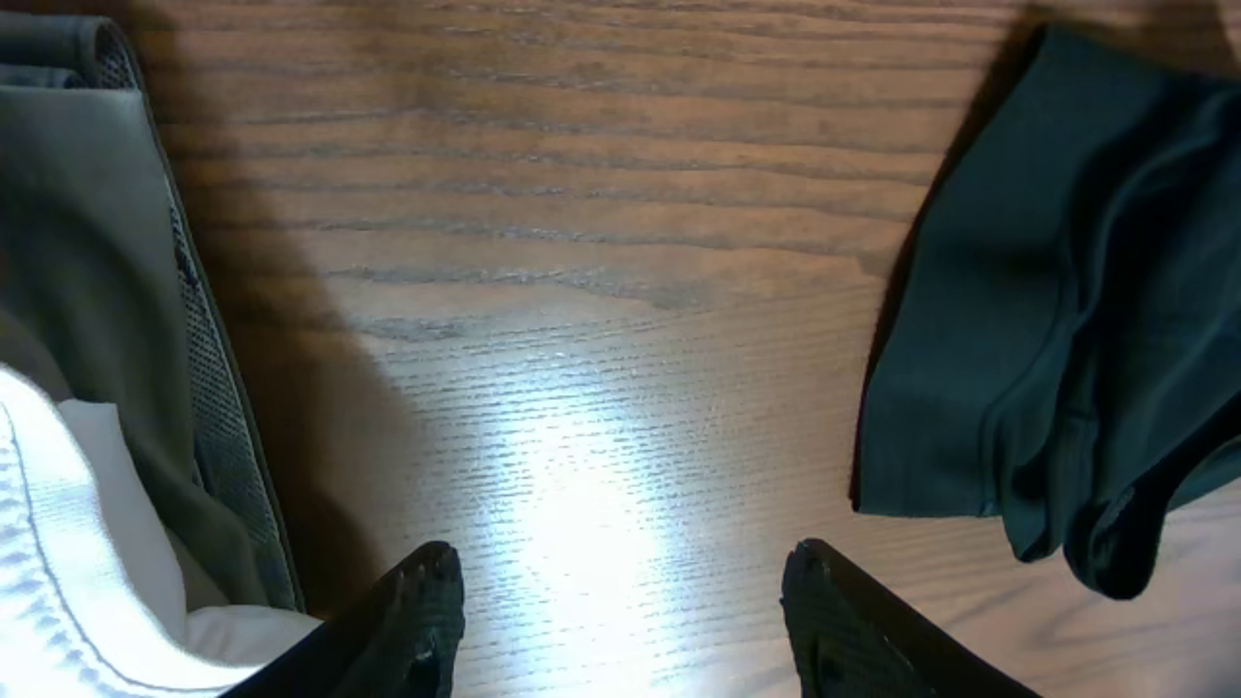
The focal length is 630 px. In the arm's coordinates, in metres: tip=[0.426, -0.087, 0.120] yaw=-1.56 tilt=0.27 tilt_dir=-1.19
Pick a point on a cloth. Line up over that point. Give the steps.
Cloth: at (109, 322)
Spot straight below the gripper: (527, 318)
Gap right in the picture ≈ -0.105 m
Gap up in the picture ≈ 0.015 m
Picture right, in the arm's axes = (cos(yaw), sin(yaw)) = (cos(-1.56), sin(-1.56)) = (0.011, -1.000)
Picture up, in the arm's axes = (-sin(yaw), cos(yaw)) = (1.000, 0.011)
Move = gap right × picture right + gap up × picture up = -0.105 × (0.011, -1.000) + 0.015 × (1.000, 0.011) = (0.014, 0.105) m
New position = tip + move = (0.426, -0.087) + (0.014, 0.105) = (0.440, 0.018) m
Length of the move = √(0.014² + 0.105²) = 0.106 m
Lined up to begin with (within 0.02 m)? 0.106 ≥ 0.02, so no
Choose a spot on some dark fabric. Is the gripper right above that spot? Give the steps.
Dark fabric: at (1053, 398)
Spot straight below the gripper: (527, 318)
Gap right in the picture ≈ 0.226 m
Gap up in the picture ≈ -0.048 m
Picture right, in the arm's axes = (cos(yaw), sin(yaw)) = (cos(-1.56), sin(-1.56)) = (0.011, -1.000)
Picture up, in the arm's axes = (-sin(yaw), cos(yaw)) = (1.000, 0.011)
Move = gap right × picture right + gap up × picture up = 0.226 × (0.011, -1.000) + (-0.048) × (1.000, 0.011) = (-0.046, -0.227) m
New position = tip + move = (0.426, -0.087) + (-0.046, -0.227) = (0.380, -0.314) m
Length of the move = √((-0.046)² + (-0.227)²) = 0.232 m
Lined up (within 0.02 m)? 0.232 ≥ 0.02, so no
